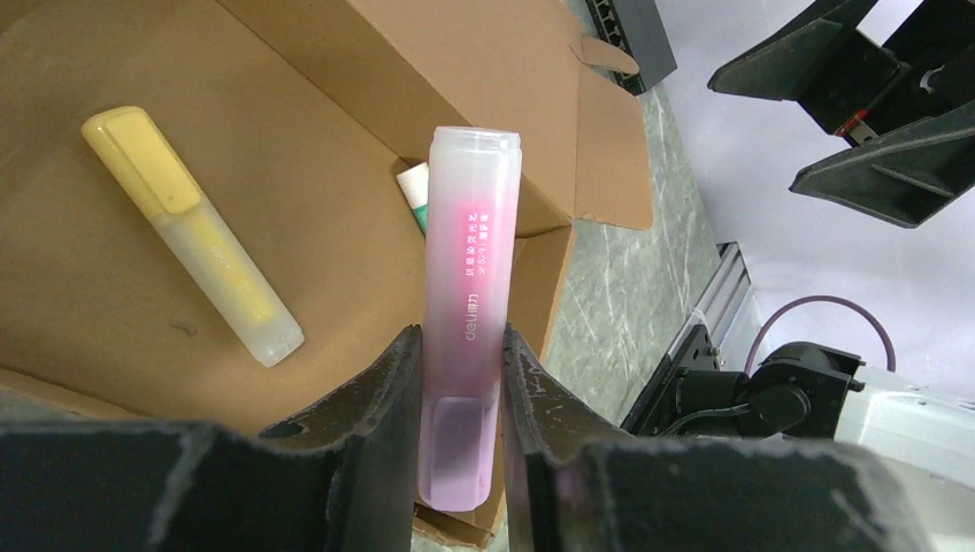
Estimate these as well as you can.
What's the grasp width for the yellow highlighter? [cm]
2.3 centimetres
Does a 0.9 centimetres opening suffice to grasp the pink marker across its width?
no
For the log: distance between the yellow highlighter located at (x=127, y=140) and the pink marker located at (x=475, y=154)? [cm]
14.9 centimetres
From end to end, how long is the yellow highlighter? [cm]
11.6 centimetres
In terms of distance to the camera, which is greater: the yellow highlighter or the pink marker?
the yellow highlighter
